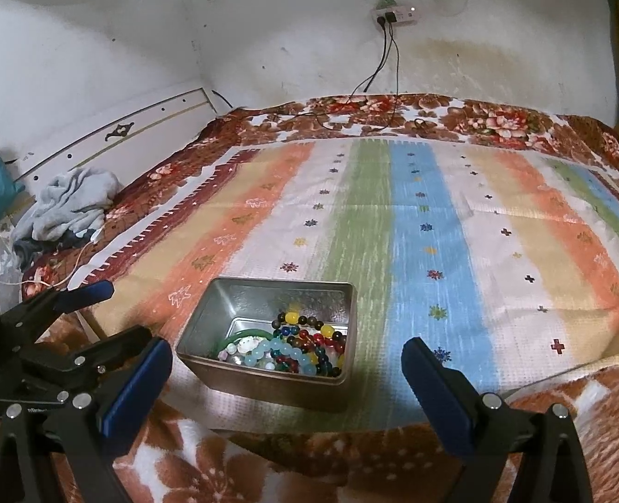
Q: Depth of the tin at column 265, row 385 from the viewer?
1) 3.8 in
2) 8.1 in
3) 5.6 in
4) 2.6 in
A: 2
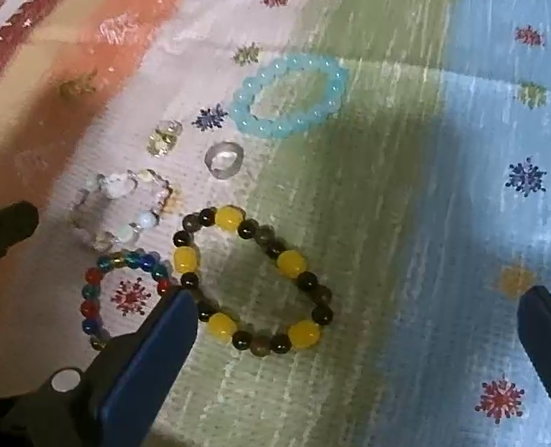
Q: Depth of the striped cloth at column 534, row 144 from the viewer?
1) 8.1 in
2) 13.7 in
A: 1
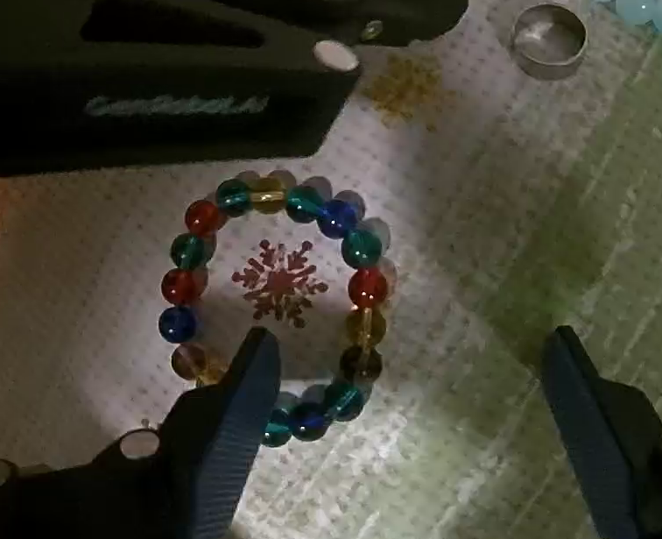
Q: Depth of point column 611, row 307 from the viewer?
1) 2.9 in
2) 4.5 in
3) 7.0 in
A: 2
